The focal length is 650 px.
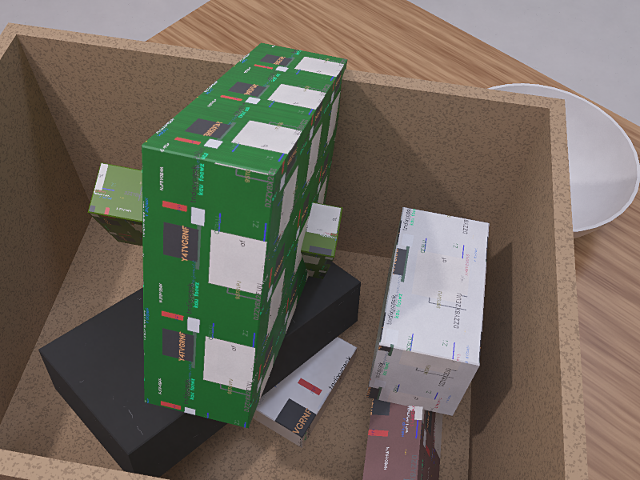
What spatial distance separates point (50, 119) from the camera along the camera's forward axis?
534mm

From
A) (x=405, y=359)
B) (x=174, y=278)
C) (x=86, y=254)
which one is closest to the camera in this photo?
(x=174, y=278)

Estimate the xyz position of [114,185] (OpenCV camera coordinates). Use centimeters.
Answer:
(-13.7, -3.6, 43.3)

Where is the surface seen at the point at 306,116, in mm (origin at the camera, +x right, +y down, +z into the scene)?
(-8, -67, 355)

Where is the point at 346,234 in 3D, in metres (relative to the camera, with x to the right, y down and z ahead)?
(0.025, -0.006, 0.607)

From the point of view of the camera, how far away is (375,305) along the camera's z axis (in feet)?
1.970

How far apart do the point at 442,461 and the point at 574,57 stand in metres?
1.485

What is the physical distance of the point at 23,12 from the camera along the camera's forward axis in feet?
5.747

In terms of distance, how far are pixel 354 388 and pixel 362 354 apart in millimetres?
33

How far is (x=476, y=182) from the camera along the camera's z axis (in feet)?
1.700

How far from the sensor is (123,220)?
1.422 ft

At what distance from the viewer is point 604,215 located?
24.43 inches

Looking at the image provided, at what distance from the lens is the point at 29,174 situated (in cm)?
51.4

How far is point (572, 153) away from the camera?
0.685 m

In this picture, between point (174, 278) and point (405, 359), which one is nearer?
point (174, 278)

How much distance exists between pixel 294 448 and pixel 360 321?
5.05 inches

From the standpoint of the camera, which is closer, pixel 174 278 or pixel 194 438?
pixel 174 278

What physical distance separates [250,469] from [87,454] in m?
0.130

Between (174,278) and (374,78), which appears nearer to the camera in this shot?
(174,278)

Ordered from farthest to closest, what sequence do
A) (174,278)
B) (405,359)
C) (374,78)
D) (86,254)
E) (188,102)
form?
(86,254) → (188,102) → (374,78) → (405,359) → (174,278)

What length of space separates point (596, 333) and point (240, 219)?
1.379ft

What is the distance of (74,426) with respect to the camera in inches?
20.87

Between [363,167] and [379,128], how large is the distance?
48 mm
